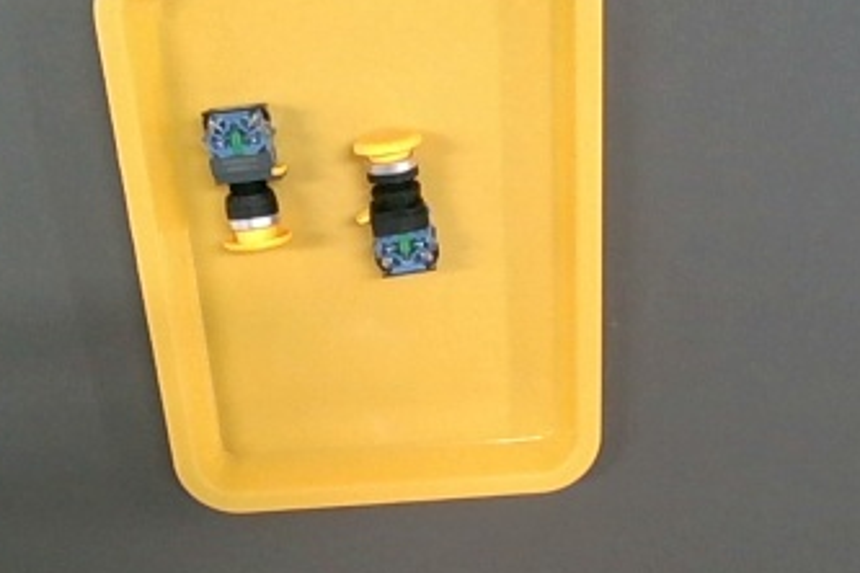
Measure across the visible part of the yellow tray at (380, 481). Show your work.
Actual size ≈ 26.3 cm
Edges: (132, 229), (599, 206)
Apparent size = √((599 − 132)² + (229 − 206)²) = 468 px
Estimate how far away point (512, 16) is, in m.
0.55
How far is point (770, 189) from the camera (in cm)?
59.8
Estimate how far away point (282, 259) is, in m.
0.60
